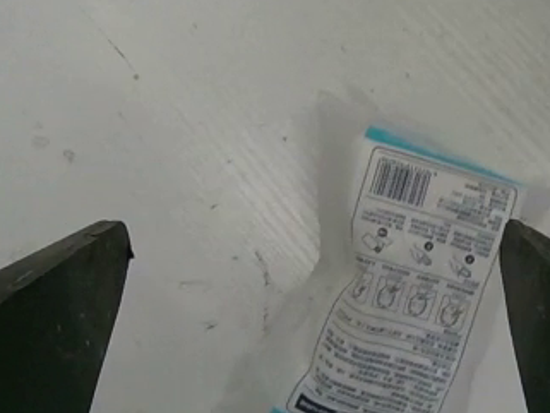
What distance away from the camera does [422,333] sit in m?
0.238

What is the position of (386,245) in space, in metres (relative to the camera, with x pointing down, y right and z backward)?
(0.014, 0.039, -0.233)

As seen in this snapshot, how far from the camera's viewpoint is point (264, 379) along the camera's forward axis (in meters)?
0.268

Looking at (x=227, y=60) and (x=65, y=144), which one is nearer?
(x=227, y=60)

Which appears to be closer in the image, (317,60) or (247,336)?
(317,60)

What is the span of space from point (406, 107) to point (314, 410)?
12.5 centimetres

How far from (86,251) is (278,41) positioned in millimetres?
173

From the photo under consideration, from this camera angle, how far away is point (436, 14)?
266 mm

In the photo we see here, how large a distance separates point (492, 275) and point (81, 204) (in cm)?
18.5

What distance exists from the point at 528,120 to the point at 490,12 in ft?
0.152

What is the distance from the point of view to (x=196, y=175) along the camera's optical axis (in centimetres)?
29.9

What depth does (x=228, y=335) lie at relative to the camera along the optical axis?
30.5 centimetres

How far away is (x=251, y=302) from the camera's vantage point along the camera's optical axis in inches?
11.82

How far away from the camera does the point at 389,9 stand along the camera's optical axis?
270mm

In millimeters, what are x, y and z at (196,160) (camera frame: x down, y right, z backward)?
(-21, -34, -299)

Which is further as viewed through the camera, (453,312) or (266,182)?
(266,182)

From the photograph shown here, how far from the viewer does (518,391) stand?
0.276 m
